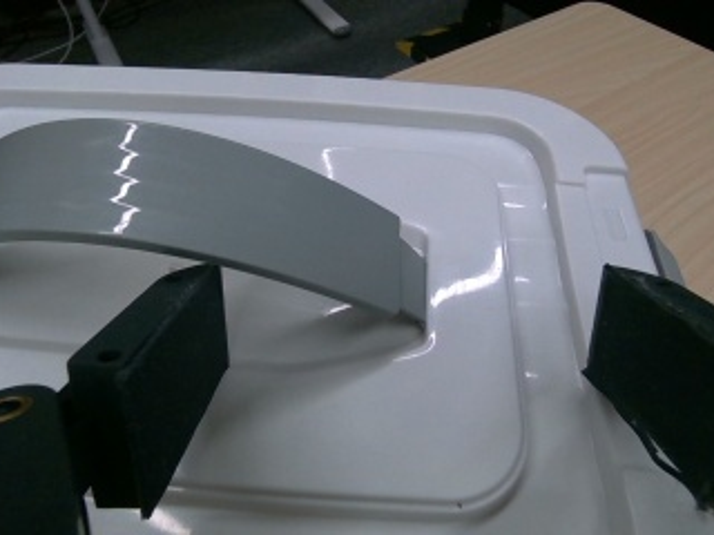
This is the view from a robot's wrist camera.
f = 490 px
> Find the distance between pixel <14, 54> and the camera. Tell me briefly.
Roughly 162.1 cm.
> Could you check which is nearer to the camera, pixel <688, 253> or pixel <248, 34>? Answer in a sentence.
Pixel <688, 253> is closest.
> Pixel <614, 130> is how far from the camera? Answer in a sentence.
I'd estimate 36.1 cm.
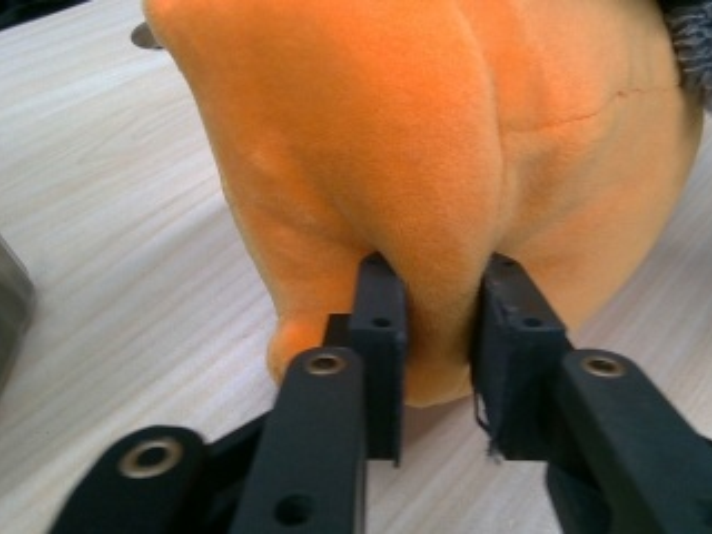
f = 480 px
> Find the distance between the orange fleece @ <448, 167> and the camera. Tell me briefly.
Roughly 7.1 cm.
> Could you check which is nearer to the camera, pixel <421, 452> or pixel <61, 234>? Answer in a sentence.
Pixel <421, 452> is closest.
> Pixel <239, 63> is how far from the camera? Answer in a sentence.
I'd estimate 7.4 cm.
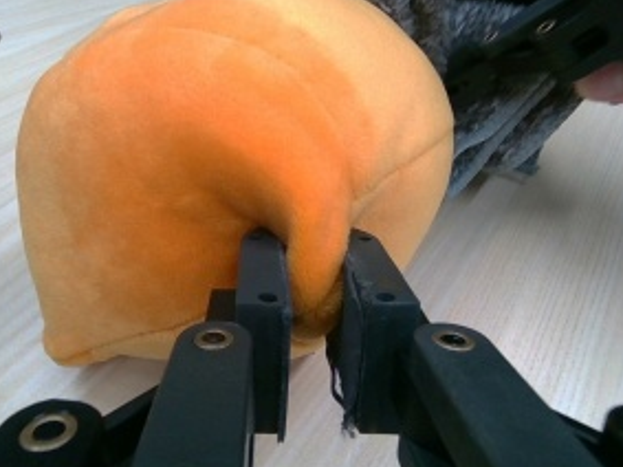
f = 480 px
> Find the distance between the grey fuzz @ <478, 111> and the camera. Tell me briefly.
Roughly 19.4 cm.
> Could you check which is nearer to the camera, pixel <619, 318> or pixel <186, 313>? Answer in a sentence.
Pixel <186, 313> is closest.
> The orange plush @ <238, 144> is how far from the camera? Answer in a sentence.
I'd estimate 8.3 cm.
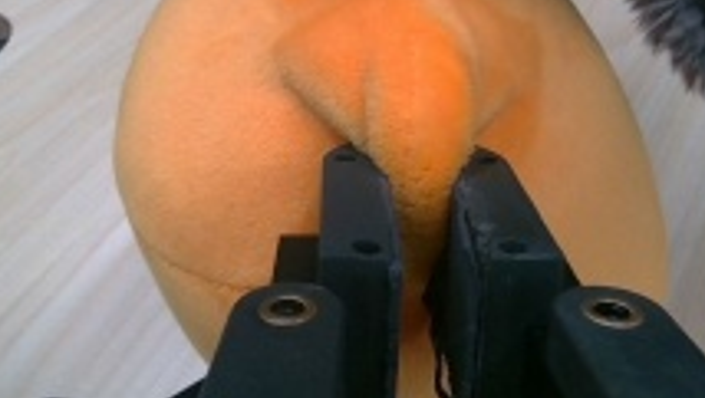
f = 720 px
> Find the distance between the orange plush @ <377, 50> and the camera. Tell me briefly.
Roughly 9.6 cm.
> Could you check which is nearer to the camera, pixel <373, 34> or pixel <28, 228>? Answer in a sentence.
Pixel <373, 34> is closest.
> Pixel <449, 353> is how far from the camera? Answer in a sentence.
I'd estimate 9.0 cm.
